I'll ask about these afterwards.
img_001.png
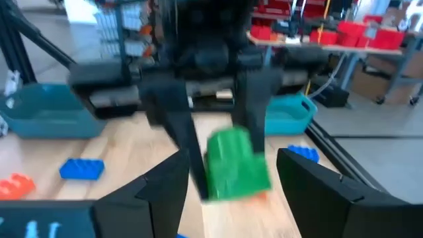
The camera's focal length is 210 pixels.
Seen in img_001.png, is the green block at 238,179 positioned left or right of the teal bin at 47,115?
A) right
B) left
A
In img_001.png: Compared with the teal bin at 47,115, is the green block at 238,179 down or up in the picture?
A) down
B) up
A
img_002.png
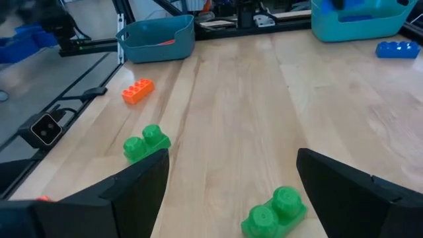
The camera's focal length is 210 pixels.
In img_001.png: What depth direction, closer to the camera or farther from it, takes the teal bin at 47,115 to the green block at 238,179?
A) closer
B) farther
A
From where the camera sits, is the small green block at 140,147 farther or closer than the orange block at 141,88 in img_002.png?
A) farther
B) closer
B
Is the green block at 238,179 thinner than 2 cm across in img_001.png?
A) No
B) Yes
A
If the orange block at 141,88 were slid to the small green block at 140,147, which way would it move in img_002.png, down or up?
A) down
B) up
A
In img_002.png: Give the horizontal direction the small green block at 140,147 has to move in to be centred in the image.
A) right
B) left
A
